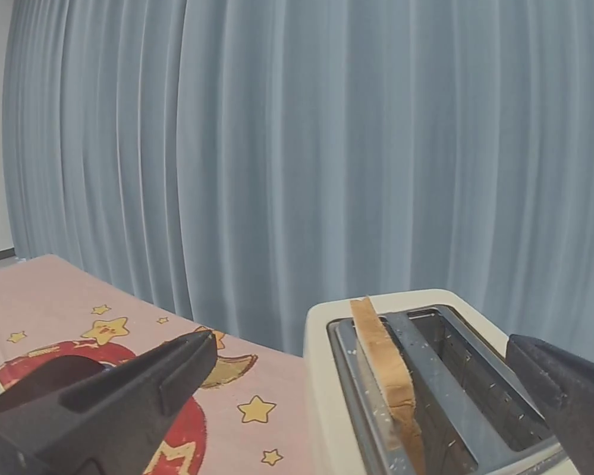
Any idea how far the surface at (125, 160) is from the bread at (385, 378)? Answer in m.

1.505

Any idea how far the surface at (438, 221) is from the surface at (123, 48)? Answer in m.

1.480

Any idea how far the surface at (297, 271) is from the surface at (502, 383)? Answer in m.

0.865

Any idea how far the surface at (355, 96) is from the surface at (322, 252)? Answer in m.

0.462

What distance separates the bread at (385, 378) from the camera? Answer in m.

0.128

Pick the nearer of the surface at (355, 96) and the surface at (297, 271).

surface at (355, 96)

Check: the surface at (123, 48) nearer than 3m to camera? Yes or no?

Yes

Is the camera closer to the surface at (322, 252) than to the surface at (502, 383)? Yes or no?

No

